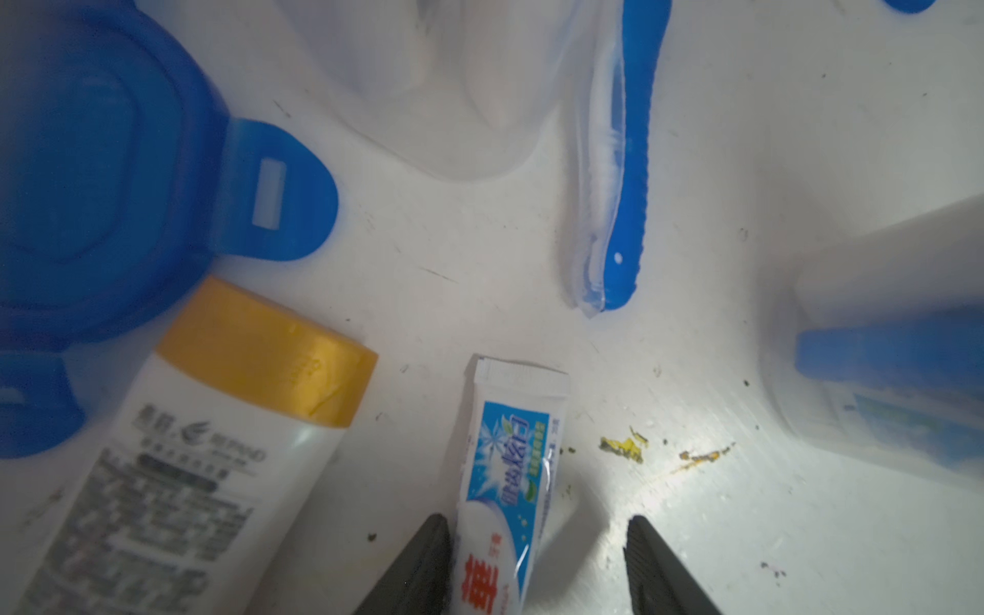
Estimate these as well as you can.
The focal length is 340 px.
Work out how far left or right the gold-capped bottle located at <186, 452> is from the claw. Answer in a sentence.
The side offset from the fingertips to the gold-capped bottle located at <186, 452> works out to 6.5 centimetres left.

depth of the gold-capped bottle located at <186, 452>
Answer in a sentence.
The depth of the gold-capped bottle located at <186, 452> is 6.6 centimetres.

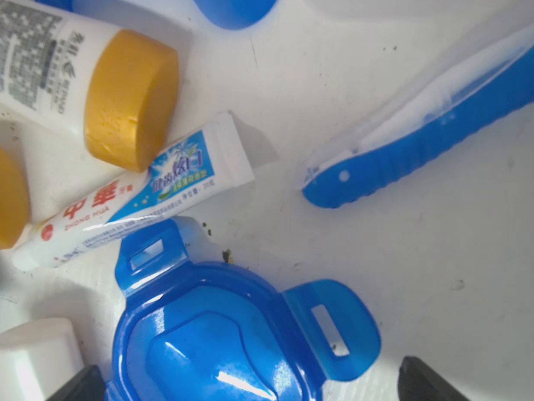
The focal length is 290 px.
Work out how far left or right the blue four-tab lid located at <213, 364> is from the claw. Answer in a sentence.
The side offset from the fingertips to the blue four-tab lid located at <213, 364> works out to 0.8 centimetres left.

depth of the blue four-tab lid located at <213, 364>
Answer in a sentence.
The depth of the blue four-tab lid located at <213, 364> is 11.1 centimetres.

